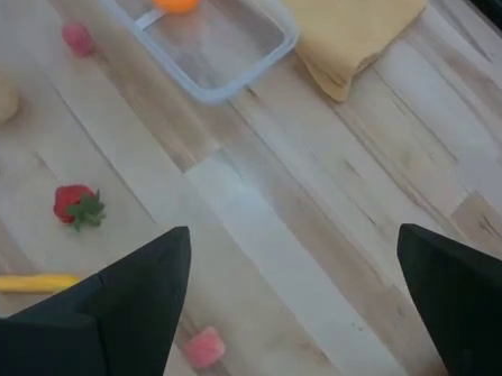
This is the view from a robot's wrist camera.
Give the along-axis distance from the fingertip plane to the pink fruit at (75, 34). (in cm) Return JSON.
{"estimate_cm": 25.7}
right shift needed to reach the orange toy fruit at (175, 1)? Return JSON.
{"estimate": false}
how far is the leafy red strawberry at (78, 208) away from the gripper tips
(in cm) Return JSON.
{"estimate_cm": 22.8}
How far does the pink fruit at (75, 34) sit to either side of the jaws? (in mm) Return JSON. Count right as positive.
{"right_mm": -179}
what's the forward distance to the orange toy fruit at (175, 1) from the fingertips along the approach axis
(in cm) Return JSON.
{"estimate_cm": 28.2}
